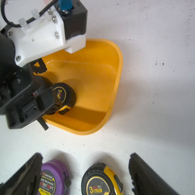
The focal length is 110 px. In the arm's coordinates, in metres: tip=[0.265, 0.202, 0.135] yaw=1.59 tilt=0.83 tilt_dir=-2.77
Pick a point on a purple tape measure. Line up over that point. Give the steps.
Purple tape measure: pixel (52, 177)
Where the gripper would land: (107, 145)
Offset right in the image ≈ -0.097 m
Offset up in the image ≈ -0.051 m
Image right, in the arm's axes = (cos(yaw), sin(yaw)) = (cos(1.59), sin(1.59)) = (-0.019, 1.000)
Image up, in the arm's axes = (-sin(yaw), cos(yaw)) = (-1.000, -0.019)
Move = offset right · image right + offset up · image up = -0.097 · (-0.019, 1.000) + (-0.051) · (-1.000, -0.019) = (0.053, -0.096) m
Target = tip + move = (0.265, 0.202) + (0.053, -0.096) = (0.318, 0.106) m
Distance to move = √(0.053² + (-0.096)²) = 0.110 m
Lined up to begin with (within 0.02 m)? 0.110 ≥ 0.02, so no
